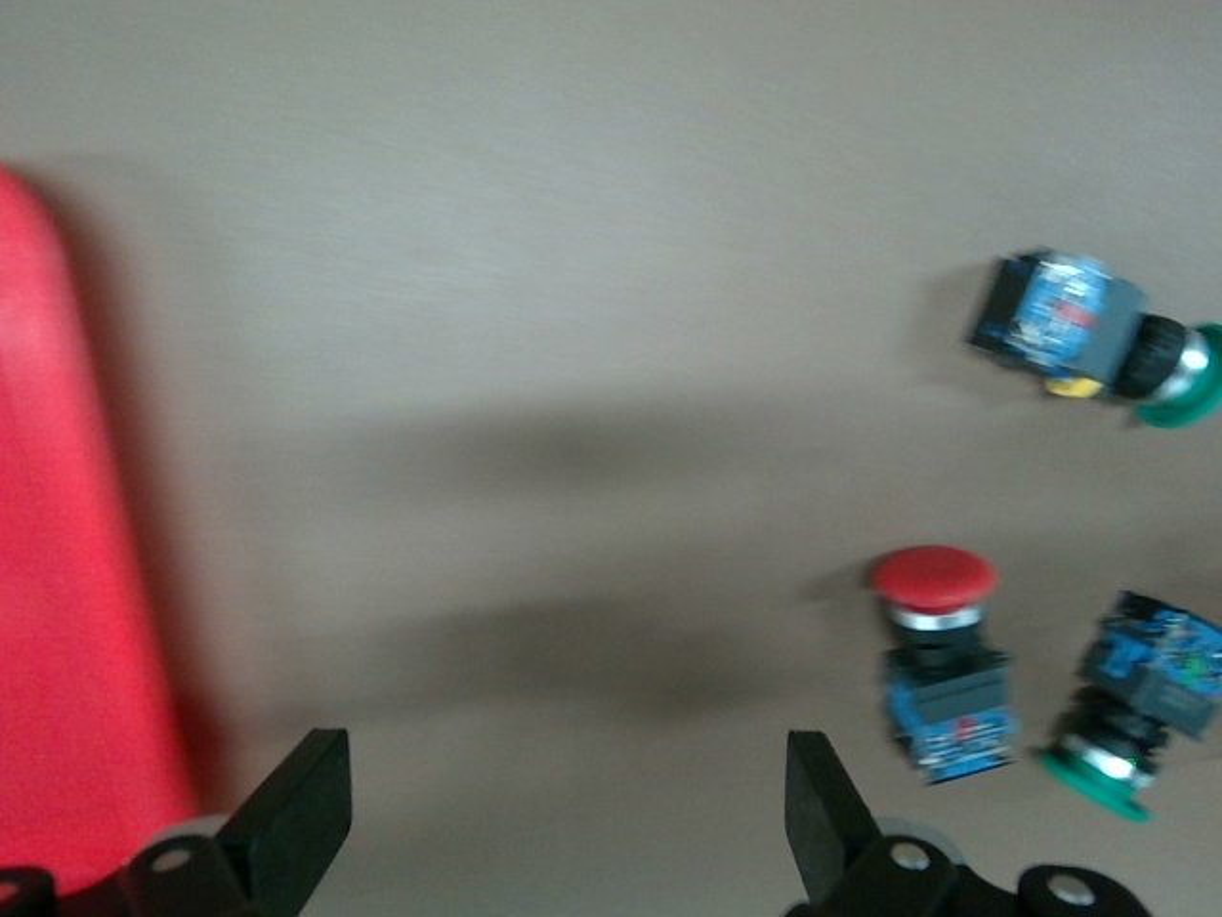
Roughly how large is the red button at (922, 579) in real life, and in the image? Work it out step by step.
True size: about 3.9 cm
Opposite edges: (873, 579), (995, 579)
Size in pixels = 995 - 873 = 122 px
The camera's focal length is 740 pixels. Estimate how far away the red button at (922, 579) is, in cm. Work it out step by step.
Depth = focal length * true size / size in pixels = 740 * 3.9 / 122 = 23.7 cm
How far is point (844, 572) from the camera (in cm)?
27.3
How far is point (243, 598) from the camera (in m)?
0.248
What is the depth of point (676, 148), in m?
0.242
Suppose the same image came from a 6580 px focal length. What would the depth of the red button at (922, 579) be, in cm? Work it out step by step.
Depth = focal length * true size / size in pixels = 6580 * 3.9 / 122 = 210.3 cm
